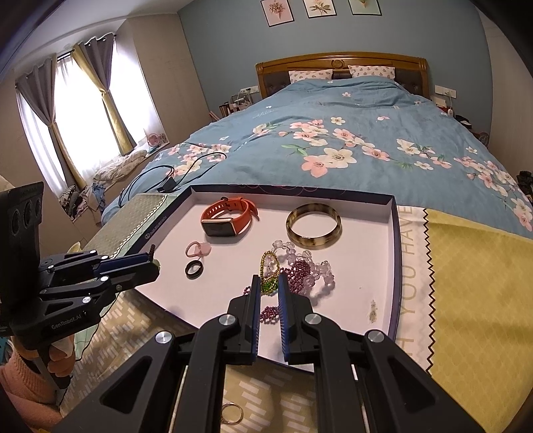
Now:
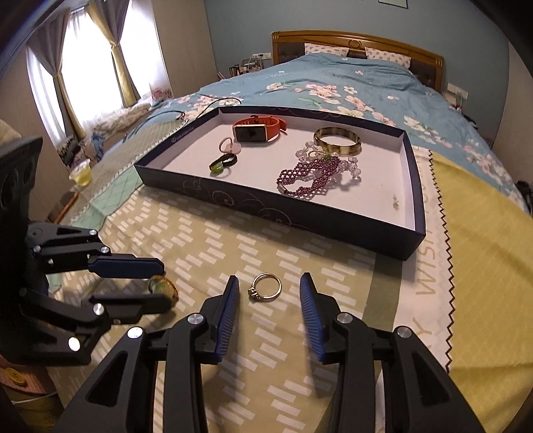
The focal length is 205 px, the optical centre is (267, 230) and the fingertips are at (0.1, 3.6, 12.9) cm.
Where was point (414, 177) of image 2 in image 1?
[396, 271]
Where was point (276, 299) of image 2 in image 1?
[239, 423]
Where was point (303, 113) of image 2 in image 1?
[275, 190]
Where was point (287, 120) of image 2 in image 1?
[258, 201]
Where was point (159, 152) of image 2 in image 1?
[134, 254]
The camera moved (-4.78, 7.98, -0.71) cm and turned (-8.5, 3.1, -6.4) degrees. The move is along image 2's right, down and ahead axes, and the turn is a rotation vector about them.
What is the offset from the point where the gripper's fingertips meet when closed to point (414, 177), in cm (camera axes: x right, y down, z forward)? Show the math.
Same point in image 1: (396, 271)
Lens distortion: too large to triangulate
Depth by eye ~ 15.2 cm
Right of the camera ~ 13.8 cm
Down from the camera ~ -5.0 cm
Offset = (right, down, depth) - fingertips = (13.8, -5.0, 15.2) - (0.1, 3.6, 12.9) = (13.7, -8.6, 2.3) cm
Between the fingers? no
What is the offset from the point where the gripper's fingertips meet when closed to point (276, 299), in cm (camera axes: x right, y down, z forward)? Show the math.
Same point in image 1: (239, 423)
Lens distortion: too large to triangulate
Depth by eye ~ 12.5 cm
Right of the camera ~ 0.6 cm
Down from the camera ~ 4.4 cm
Offset = (right, down, depth) - fingertips = (0.6, 4.4, 12.5) - (0.1, 3.6, 12.9) = (0.5, 0.8, -0.4) cm
Between the fingers? yes
